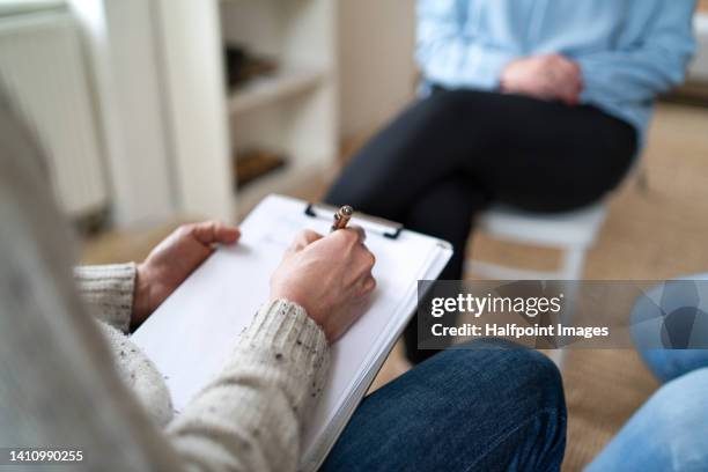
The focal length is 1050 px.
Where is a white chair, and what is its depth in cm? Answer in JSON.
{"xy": [545, 236], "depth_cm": 174.4}
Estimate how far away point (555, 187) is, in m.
1.754
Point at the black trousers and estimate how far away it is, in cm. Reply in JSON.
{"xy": [484, 166], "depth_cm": 175.7}
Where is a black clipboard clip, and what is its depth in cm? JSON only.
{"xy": [362, 219], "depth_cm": 140.4}
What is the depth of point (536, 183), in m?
1.755
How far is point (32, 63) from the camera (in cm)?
228.7
